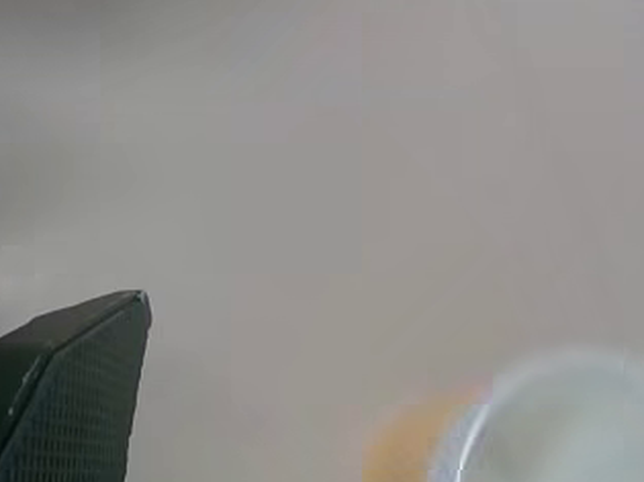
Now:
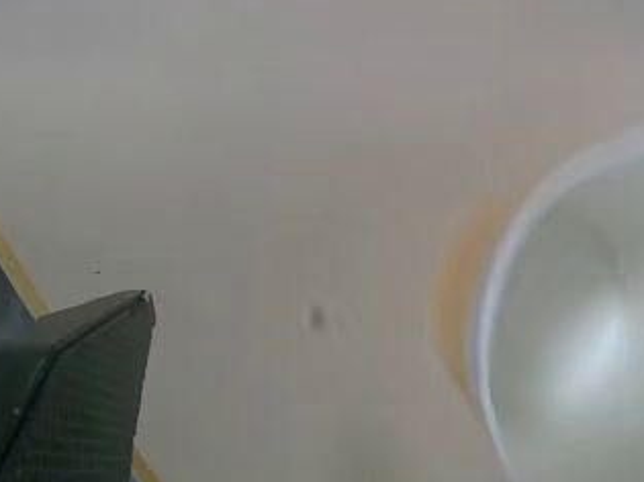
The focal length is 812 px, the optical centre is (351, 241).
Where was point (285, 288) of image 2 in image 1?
out of view
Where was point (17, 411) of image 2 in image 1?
on the gripper
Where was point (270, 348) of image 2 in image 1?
out of view
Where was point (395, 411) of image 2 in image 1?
out of view
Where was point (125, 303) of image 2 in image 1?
on the gripper
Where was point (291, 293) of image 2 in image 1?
out of view
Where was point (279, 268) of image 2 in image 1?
out of view
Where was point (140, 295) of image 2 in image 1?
on the gripper
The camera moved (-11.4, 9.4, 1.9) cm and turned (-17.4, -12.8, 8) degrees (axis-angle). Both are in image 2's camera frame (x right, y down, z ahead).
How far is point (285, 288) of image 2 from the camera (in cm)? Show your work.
Same point in image 1: out of view, so can't triangulate
Depth by eye ≈ 21.2 cm
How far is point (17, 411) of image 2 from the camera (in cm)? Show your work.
Same point in image 1: it moves with the camera, so can't triangulate
Depth by eye ≈ 6.8 cm
